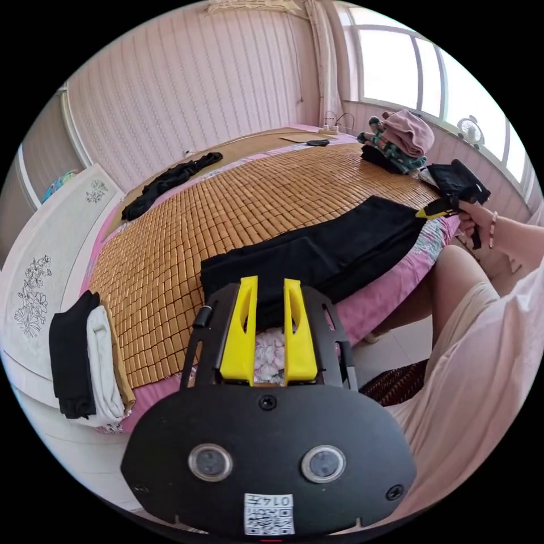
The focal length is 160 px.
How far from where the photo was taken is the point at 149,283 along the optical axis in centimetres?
38.6

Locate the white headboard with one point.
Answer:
(39, 272)

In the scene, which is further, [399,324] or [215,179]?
[215,179]

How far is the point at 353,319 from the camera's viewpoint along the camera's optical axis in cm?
27.4

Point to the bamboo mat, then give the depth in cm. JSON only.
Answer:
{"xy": [255, 192], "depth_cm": 53.8}

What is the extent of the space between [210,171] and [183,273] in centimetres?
74.1

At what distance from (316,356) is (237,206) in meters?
0.54

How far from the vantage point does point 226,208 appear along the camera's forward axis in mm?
506

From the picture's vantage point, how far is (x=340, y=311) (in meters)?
0.28

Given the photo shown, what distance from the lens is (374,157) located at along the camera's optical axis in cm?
56.7

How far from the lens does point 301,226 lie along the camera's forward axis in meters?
0.40

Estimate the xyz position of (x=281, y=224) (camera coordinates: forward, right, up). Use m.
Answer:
(0.419, 0.019, 0.145)

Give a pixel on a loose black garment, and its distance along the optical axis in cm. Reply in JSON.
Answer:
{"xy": [170, 181], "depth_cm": 73.3}

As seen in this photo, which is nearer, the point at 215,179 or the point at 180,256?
the point at 180,256

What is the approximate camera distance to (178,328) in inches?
11.84

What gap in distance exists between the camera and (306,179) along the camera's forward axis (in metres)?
0.55

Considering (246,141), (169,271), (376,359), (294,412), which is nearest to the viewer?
(294,412)

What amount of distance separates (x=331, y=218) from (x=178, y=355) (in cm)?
50.0

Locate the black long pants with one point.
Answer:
(317,255)

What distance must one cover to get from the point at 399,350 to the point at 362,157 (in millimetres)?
1031

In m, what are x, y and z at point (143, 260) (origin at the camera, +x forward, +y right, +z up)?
(0.444, -0.456, 0.059)
